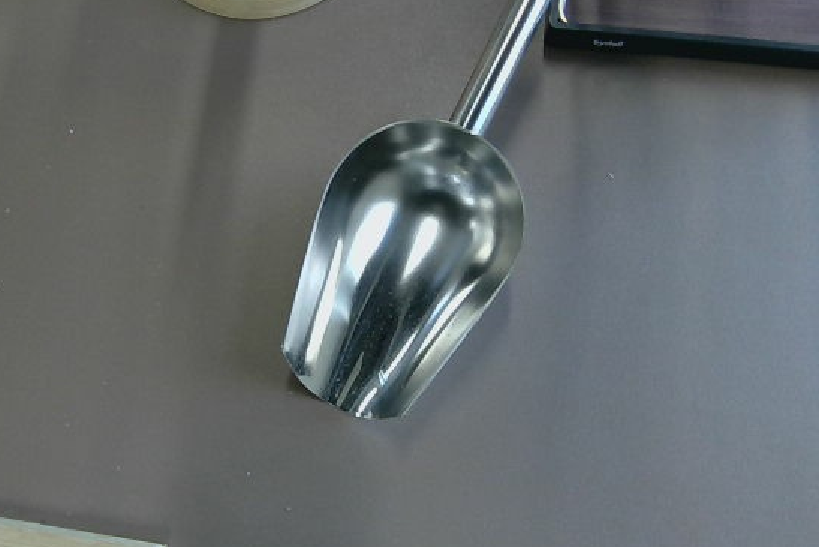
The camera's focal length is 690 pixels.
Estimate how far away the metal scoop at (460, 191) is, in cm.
33.0
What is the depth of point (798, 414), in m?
0.334
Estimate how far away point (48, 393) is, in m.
0.365
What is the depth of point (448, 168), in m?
0.342
